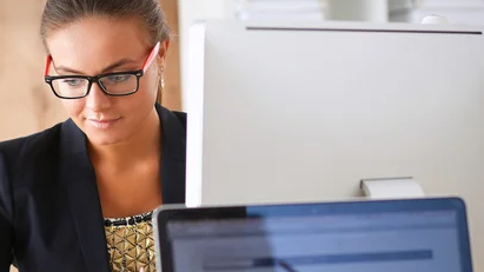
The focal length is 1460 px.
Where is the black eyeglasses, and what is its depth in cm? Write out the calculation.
Location: (103, 80)
Opposite edges: (50, 87), (150, 66)
Apparent size = √((150 − 50)² + (87 − 66)²) = 102 px
Physical size ≈ 15.4 cm
Distance from the camera = focal length × physical size ÷ apparent size = 1460 × 15.4 ÷ 102 = 220.4 cm
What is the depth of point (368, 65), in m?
1.640
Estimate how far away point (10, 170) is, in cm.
231.2
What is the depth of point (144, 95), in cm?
225.4
